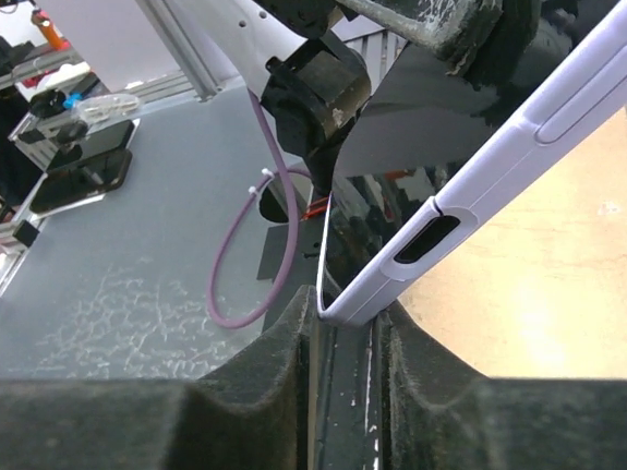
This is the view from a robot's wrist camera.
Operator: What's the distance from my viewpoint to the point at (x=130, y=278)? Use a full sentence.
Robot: The depth at the point at (x=130, y=278) is 54.0 cm.
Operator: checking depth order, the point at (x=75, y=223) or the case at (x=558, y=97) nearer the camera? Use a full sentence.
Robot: Of the point at (x=75, y=223) and the case at (x=558, y=97), the shallower in depth is the case at (x=558, y=97).
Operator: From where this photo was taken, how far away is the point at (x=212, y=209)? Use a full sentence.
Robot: The camera sees the point at (x=212, y=209) at a depth of 55.7 cm.
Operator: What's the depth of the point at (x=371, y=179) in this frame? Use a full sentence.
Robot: Measured from the camera, the point at (x=371, y=179) is 12.8 cm away.
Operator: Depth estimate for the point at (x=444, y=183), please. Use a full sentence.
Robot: The point at (x=444, y=183) appears at a camera distance of 8.9 cm.
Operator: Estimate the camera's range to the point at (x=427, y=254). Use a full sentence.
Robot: In this image, the depth of the point at (x=427, y=254) is roughly 9.7 cm.
